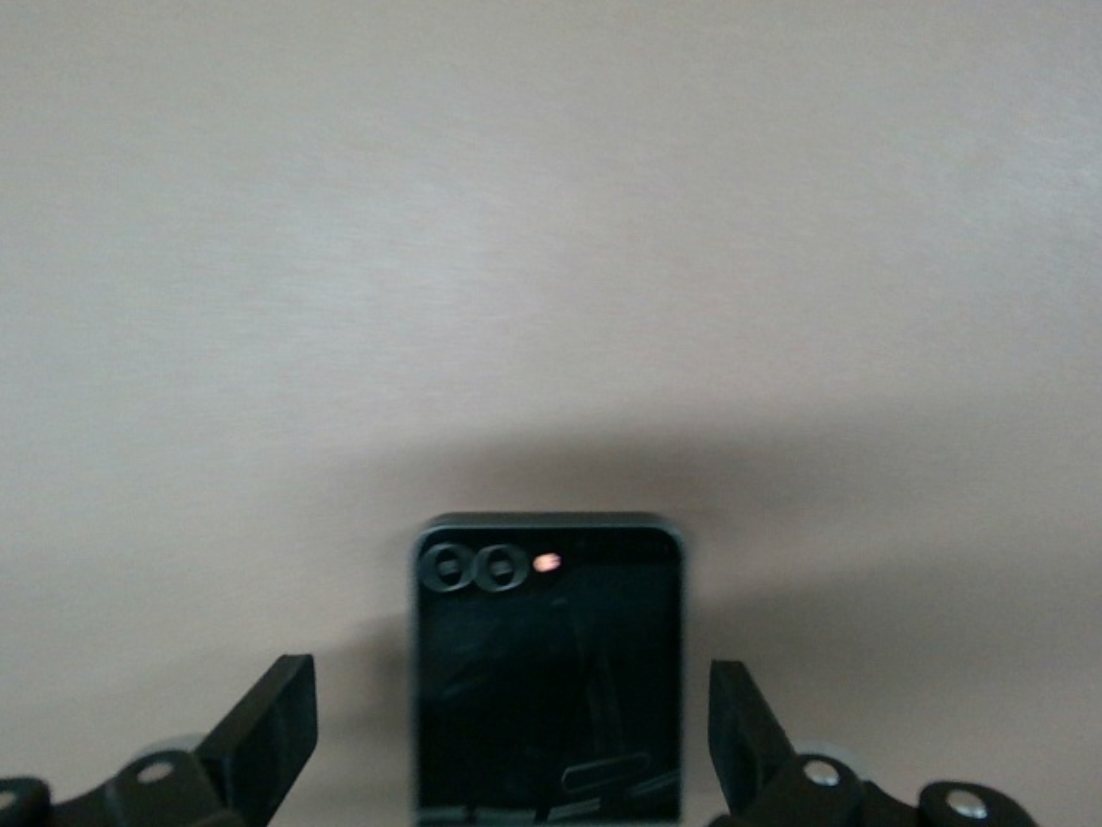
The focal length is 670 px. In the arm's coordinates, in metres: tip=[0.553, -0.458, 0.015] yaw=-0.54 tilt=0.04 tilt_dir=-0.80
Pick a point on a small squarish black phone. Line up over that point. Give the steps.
Small squarish black phone: at (548, 690)
Going straight down, the gripper lands at: (514, 672)
Gap right in the picture ≈ 0.008 m
Gap up in the picture ≈ -0.004 m
Picture right, in the arm's axes = (cos(yaw), sin(yaw)) = (cos(-0.54), sin(-0.54)) = (0.858, -0.514)
Picture up, in the arm's axes = (-sin(yaw), cos(yaw)) = (0.514, 0.858)
Move = gap right × picture right + gap up × picture up = 0.008 × (0.858, -0.514) + (-0.004) × (0.514, 0.858) = (0.005, -0.008) m
Goal = tip + move = (0.553, -0.458) + (0.005, -0.008) = (0.558, -0.466) m
Length of the move = √(0.005² + (-0.008)²) = 0.009 m
Already lined up (within 0.02 m)? 0.009 < 0.02, so yes
